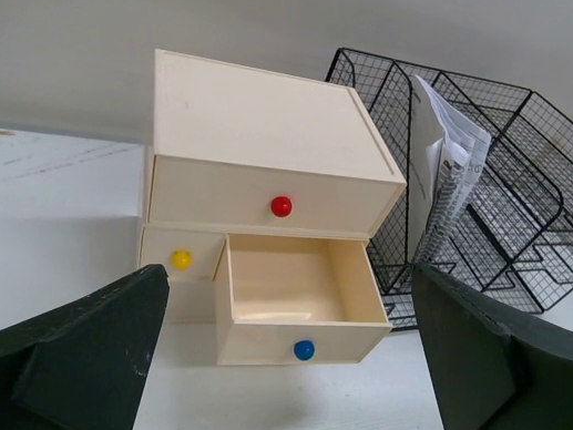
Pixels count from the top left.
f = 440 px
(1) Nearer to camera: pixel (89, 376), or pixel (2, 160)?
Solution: pixel (89, 376)
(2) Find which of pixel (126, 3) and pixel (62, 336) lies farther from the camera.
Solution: pixel (126, 3)
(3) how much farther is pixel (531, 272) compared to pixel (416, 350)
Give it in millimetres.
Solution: 200 mm
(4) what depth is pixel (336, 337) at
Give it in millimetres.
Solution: 393 mm
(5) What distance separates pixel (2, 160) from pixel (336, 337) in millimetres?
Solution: 507 mm
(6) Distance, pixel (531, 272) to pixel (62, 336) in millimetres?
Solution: 851 mm
